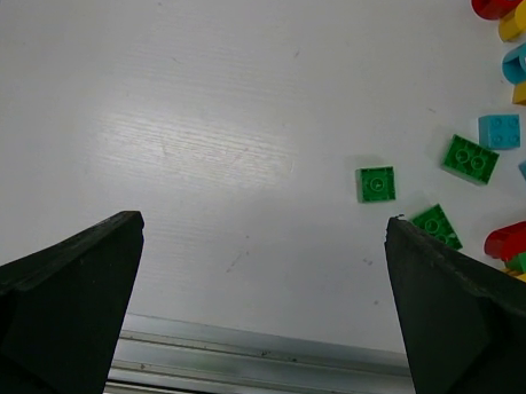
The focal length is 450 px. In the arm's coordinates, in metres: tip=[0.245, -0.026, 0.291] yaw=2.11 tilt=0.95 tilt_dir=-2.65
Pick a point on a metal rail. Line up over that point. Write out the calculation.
Metal rail: at (258, 355)
Going straight down, the gripper lands at: (254, 211)
Error right in the picture: about 0.005 m
Error up in the picture: about -0.140 m
Picture right, in the arm's axes = (cos(yaw), sin(yaw)) = (cos(2.11), sin(2.11)) = (-0.513, 0.858)
Picture up, in the arm's axes = (-sin(yaw), cos(yaw)) = (-0.858, -0.513)
Move = error right * picture right + error up * picture up = 0.005 * (-0.513, 0.858) + (-0.140) * (-0.858, -0.513) = (0.118, 0.076) m
Target = tip + move = (0.245, -0.026) + (0.118, 0.076) = (0.363, 0.050) m
Distance to move = sqrt(0.118^2 + 0.076^2) = 0.140 m
Already lined up (within 0.02 m)? 0.140 >= 0.02, so no
